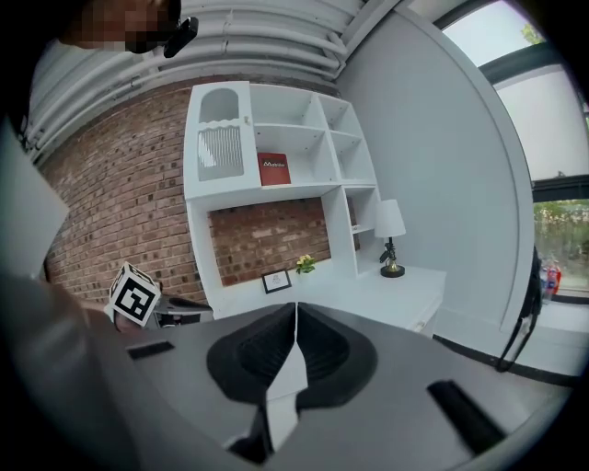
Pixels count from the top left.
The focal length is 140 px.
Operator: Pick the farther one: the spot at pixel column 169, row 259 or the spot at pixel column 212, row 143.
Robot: the spot at pixel column 169, row 259
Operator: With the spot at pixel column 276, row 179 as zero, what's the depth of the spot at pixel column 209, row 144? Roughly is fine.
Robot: roughly -0.27m
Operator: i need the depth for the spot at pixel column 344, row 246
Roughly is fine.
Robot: roughly 0.77m
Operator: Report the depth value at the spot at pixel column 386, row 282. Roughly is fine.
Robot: roughly 0.59m
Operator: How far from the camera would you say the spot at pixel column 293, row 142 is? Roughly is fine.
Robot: roughly 0.73m
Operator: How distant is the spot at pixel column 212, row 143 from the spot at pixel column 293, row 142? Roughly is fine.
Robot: roughly 0.46m
